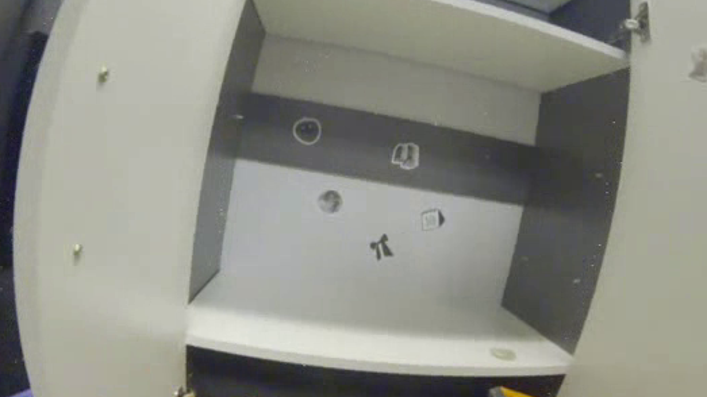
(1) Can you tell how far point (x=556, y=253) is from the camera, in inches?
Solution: 23.9 inches
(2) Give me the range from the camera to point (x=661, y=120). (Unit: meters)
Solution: 0.400 meters
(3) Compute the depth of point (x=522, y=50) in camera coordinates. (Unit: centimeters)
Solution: 55.2 centimeters
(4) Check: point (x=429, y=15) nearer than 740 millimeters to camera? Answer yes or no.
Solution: Yes
